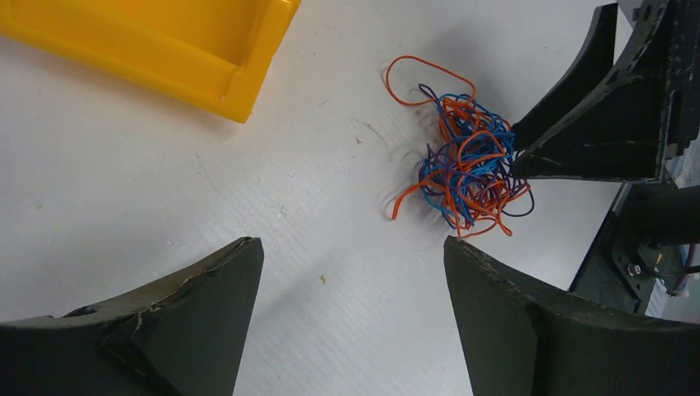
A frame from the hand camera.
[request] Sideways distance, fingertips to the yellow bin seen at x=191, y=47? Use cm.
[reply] Left by 7.5 centimeters
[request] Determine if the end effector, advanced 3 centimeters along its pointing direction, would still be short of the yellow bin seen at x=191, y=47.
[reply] Yep
